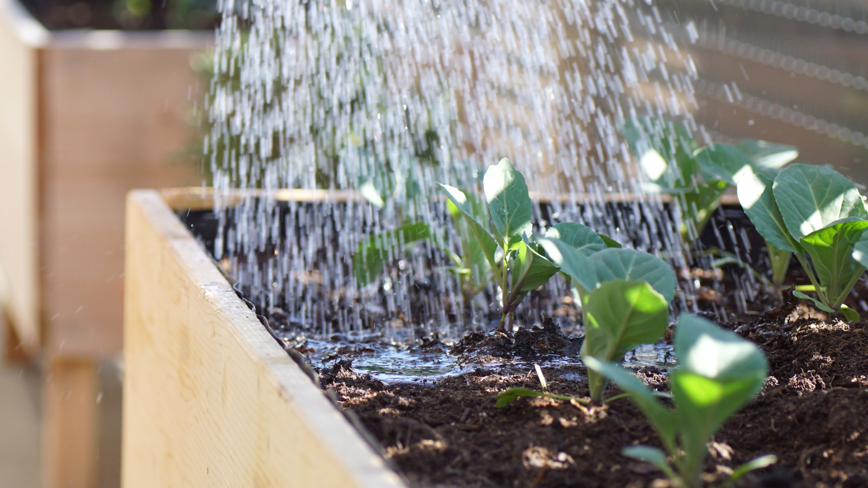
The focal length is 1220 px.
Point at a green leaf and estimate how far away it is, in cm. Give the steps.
Position in the image: (711, 381)
Edges: (690, 479), (720, 327)
Size in the image = √((720 − 690)² + (479 − 327)²) = 155 px
Real size ≈ 9.2 cm
Depth = focal length × real size / size in the image = 1220 × 9.2 / 155 = 72.4 cm
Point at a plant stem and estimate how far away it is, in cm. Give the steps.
Position in the image: (503, 287)
Edges: (503, 330), (506, 239)
Size in the image = √((506 − 503)² + (330 − 239)²) = 91 px
Real size ≈ 8.1 cm
Depth = focal length × real size / size in the image = 1220 × 8.1 / 91 = 108.6 cm
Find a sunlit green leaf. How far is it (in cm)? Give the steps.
Position in the image: (471, 242)
Edges: (466, 193), (477, 289)
Size in the image = √((477 − 466)² + (289 − 193)²) = 97 px
Real size ≈ 9.9 cm
Depth = focal length × real size / size in the image = 1220 × 9.9 / 97 = 124.5 cm
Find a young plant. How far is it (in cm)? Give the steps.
Position in the image: (506, 236)
Edges: (489, 167), (511, 320)
Size in the image = √((511 − 489)² + (320 − 167)²) = 155 px
Real size ≈ 13.1 cm
Depth = focal length × real size / size in the image = 1220 × 13.1 / 155 = 103.1 cm
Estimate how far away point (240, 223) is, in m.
1.532
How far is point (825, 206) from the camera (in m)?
1.051
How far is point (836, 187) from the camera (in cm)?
105.2
